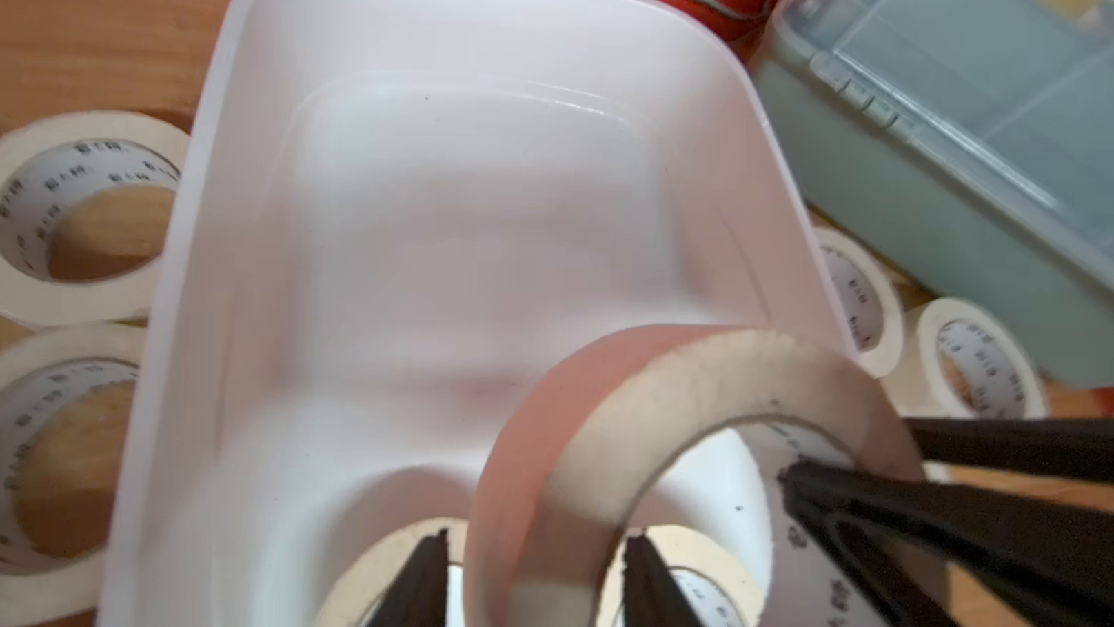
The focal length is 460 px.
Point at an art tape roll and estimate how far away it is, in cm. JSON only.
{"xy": [74, 156], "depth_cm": 24.7}
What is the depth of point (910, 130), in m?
0.305
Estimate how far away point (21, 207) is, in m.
0.237
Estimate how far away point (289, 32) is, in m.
0.276
